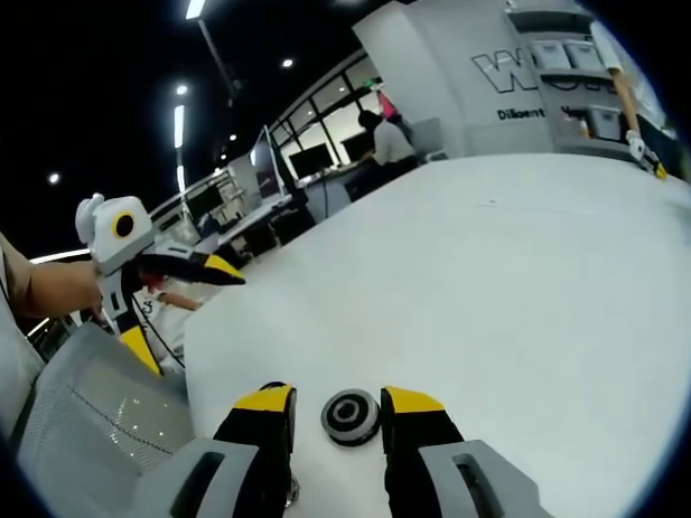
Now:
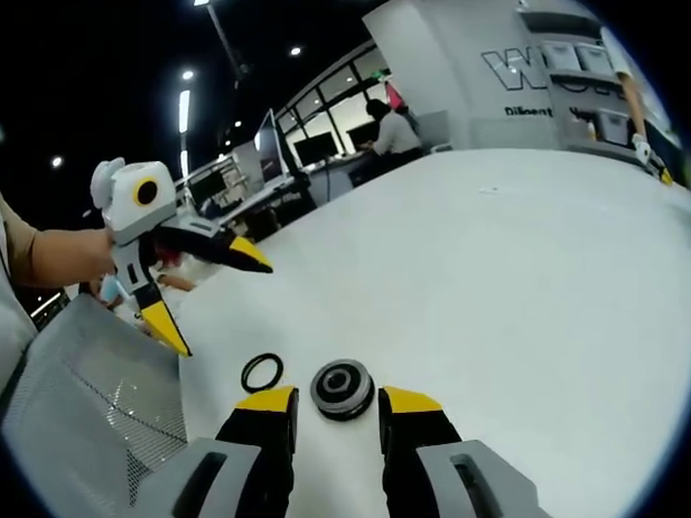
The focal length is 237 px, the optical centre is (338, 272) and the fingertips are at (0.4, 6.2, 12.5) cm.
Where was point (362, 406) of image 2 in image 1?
[371, 433]
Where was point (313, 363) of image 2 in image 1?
[320, 390]
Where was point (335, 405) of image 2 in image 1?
[345, 434]
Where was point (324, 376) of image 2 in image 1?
[333, 406]
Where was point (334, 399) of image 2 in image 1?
[344, 428]
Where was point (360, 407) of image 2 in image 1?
[368, 434]
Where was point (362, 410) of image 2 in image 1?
[370, 436]
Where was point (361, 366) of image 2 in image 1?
[368, 395]
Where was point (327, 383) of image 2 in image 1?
[337, 413]
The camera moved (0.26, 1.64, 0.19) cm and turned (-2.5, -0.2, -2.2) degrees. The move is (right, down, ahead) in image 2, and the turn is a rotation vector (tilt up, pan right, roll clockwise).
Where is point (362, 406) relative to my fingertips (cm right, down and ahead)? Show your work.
In image 1: (371, 433)
Lens distortion: too large to triangulate
Depth ≈ 13.6 cm
Right of the camera ≈ 1.5 cm
Down from the camera ≈ 8.7 cm
From the fingertips = (right, down, depth) − fingertips = (1.5, 8.7, 13.6) − (0.4, 6.2, 12.5) = (1.1, 2.5, 1.1) cm
Would closing now pinch that exact spot? no
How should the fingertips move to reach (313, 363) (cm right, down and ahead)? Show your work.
In image 1: (320, 390)
Lens distortion: too large to triangulate
Depth ≈ 19.6 cm
Right of the camera ≈ -2.2 cm
Down from the camera ≈ 7.9 cm
From the fingertips = (right, down, depth) − fingertips = (-2.2, 7.9, 19.6) − (0.4, 6.2, 12.5) = (-2.6, 1.7, 7.1) cm
Would closing now pinch that exact spot? no
